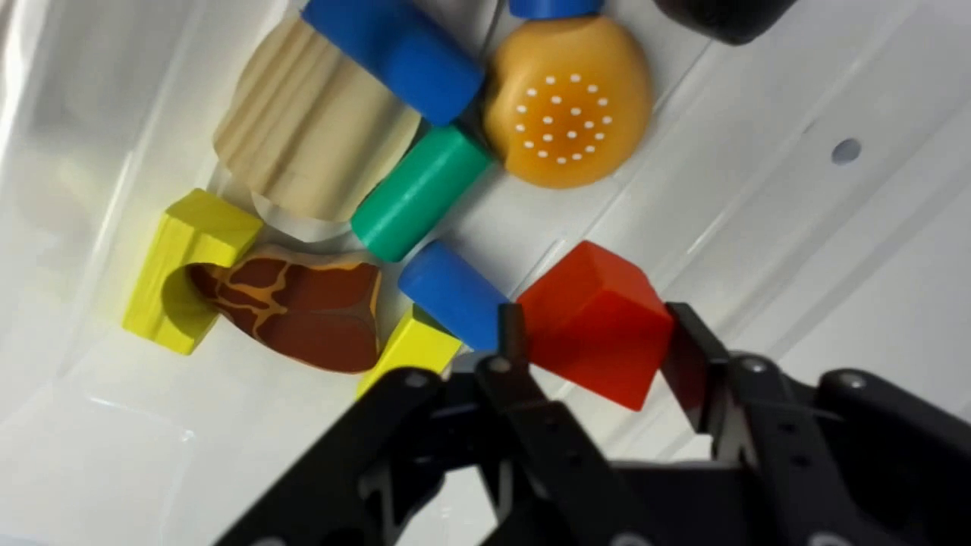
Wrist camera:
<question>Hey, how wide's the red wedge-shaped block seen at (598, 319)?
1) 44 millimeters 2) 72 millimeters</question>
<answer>1</answer>
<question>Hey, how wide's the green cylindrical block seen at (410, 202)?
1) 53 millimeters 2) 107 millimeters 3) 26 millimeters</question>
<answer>3</answer>
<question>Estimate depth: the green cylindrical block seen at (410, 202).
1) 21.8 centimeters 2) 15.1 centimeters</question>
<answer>1</answer>
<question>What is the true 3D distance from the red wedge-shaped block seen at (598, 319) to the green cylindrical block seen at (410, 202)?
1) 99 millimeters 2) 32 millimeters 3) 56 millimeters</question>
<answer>1</answer>
